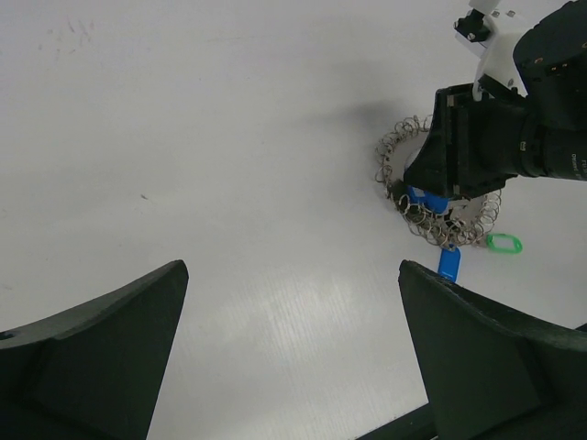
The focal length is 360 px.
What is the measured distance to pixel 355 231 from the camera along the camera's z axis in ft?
1.25

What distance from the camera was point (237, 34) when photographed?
41.7 cm

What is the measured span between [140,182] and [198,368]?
0.584ft

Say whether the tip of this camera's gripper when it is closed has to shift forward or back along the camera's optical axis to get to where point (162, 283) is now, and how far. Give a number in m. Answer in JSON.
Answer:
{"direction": "back", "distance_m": 0.027}

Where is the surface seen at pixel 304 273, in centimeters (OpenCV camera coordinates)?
(0.9, 4.7, 35.4)

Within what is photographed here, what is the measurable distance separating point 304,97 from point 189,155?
150 millimetres

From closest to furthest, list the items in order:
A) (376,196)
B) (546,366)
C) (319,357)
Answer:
(546,366) < (319,357) < (376,196)

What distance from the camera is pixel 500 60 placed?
0.28 m

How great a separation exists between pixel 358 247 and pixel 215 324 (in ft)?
0.53

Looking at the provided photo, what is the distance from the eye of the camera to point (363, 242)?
379 mm

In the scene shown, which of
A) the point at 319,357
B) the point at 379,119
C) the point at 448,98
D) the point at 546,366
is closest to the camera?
the point at 546,366

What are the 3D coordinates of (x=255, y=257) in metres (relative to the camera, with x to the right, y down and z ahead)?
(-0.039, 0.030, 0.347)

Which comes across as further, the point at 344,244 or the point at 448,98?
the point at 344,244

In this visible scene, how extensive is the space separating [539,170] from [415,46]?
296mm

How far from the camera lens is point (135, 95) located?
364 mm

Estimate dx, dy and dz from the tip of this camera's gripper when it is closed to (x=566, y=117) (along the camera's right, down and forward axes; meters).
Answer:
(0.169, -0.084, 0.070)

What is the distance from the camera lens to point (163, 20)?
1.307 ft

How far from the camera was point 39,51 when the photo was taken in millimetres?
353

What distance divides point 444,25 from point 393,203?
11.88 inches

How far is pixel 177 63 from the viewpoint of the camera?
386 mm

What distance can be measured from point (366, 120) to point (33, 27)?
1.189 feet

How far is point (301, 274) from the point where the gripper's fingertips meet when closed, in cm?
20.6

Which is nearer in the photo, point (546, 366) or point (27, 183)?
point (546, 366)

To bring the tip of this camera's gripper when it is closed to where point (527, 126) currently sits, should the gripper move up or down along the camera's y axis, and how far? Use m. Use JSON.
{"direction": "up", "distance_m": 0.091}

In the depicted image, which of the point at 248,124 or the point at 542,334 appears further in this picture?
the point at 248,124

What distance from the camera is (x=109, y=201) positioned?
1.080ft

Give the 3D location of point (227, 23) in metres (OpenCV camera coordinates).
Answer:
(-0.080, -0.237, 0.418)
